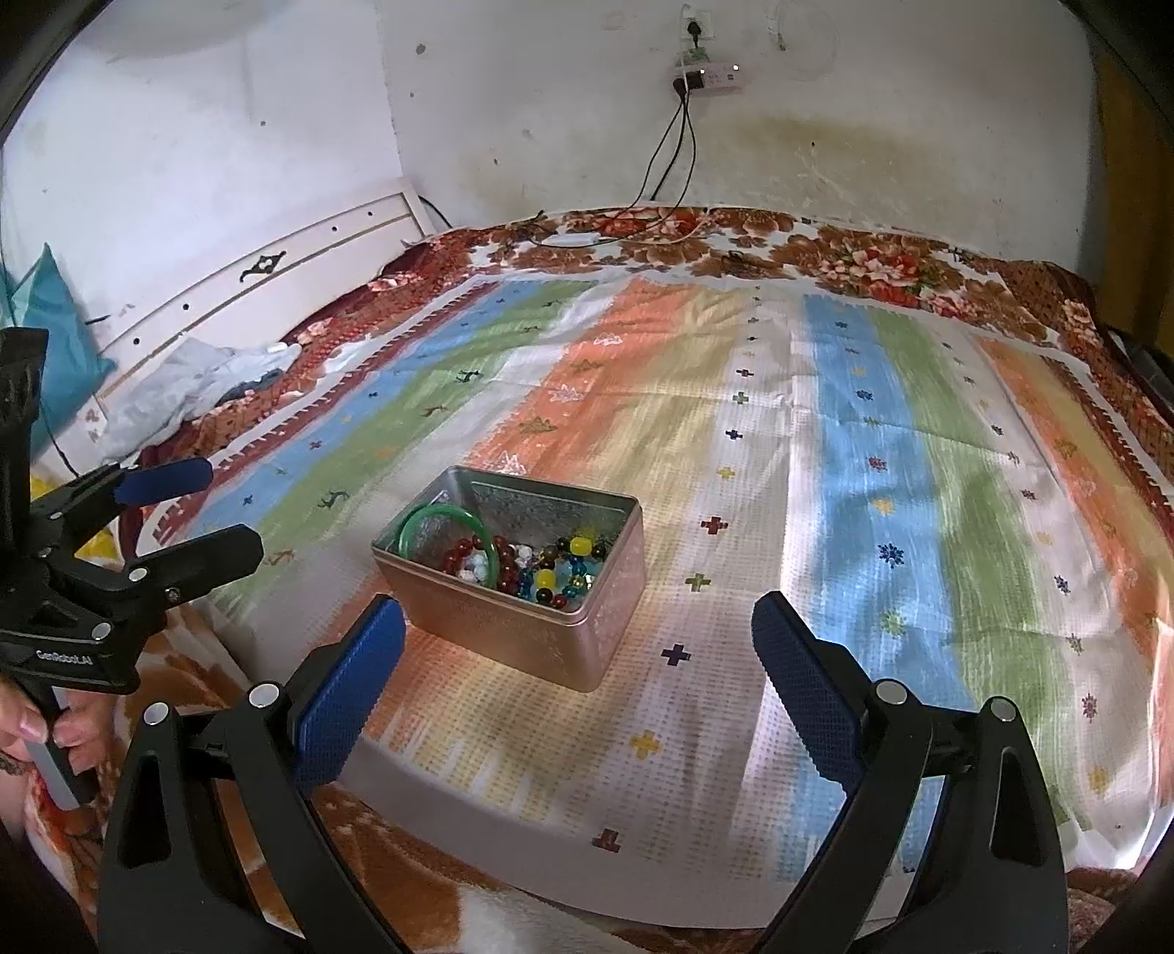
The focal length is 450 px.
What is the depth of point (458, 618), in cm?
23.7
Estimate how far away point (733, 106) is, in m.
0.755
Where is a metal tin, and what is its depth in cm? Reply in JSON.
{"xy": [560, 647], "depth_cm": 20.6}
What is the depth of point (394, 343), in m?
0.700
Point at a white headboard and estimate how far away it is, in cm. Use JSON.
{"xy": [271, 289], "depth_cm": 83.0}
